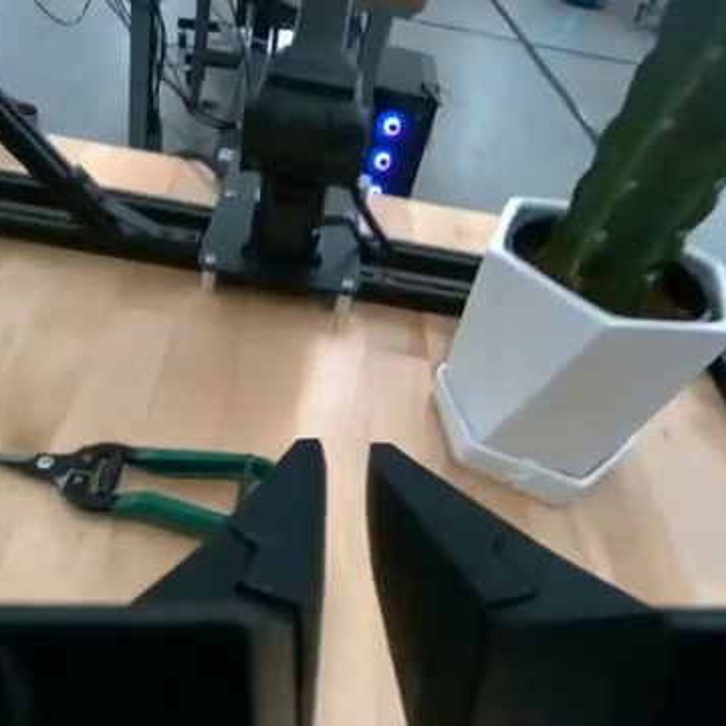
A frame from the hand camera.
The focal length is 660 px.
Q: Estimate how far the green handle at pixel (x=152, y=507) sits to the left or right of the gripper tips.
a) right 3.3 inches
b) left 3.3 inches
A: b
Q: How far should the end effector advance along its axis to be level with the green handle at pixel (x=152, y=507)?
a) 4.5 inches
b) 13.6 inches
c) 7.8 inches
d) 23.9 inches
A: c
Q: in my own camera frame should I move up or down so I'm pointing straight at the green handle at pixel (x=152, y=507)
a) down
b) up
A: a
